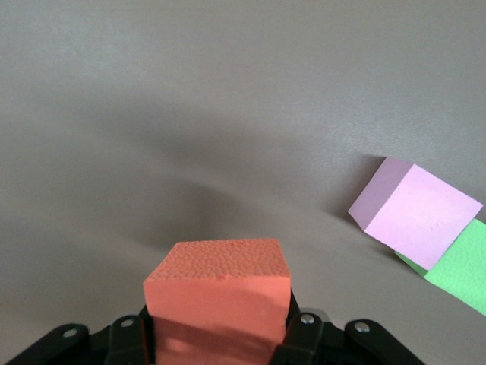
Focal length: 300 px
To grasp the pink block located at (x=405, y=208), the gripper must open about 0.077 meters.
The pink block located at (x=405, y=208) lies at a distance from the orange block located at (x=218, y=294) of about 0.164 meters.
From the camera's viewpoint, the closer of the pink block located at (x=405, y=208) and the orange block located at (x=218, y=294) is the orange block.
